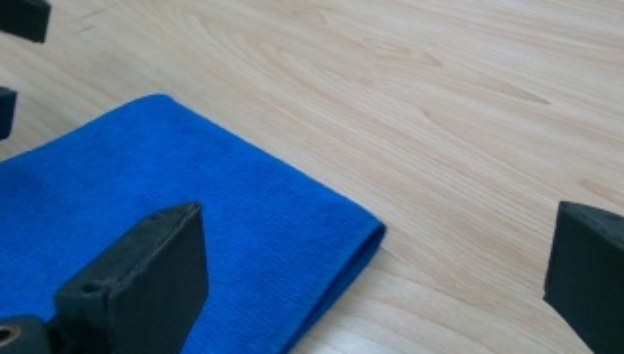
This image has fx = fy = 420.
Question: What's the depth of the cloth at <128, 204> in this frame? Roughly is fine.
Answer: ~7 in.

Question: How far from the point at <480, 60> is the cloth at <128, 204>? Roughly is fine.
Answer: ~9 in.

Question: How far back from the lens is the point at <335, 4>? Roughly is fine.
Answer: ~14 in.

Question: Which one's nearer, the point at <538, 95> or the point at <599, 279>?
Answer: The point at <599, 279>.

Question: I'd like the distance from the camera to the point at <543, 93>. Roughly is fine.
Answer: ~10 in.

